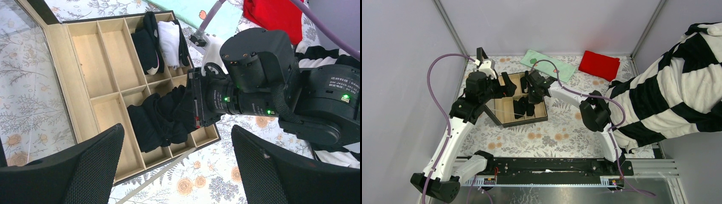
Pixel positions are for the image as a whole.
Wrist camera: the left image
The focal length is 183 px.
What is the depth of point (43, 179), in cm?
6.1
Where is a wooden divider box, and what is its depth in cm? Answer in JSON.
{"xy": [64, 85], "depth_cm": 32.3}
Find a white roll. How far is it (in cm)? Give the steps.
Location: (168, 38)
Opposite edges: (168, 21), (171, 66)
Apparent size = √((171 − 168)² + (66 − 21)²) = 45 px
Real size ≈ 9.7 cm
Depth = focal length × real size / apparent size = 183 × 9.7 / 45 = 39.4 cm
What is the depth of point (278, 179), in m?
0.08
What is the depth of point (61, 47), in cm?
34.5
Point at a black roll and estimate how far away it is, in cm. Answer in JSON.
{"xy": [146, 46], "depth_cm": 38.7}
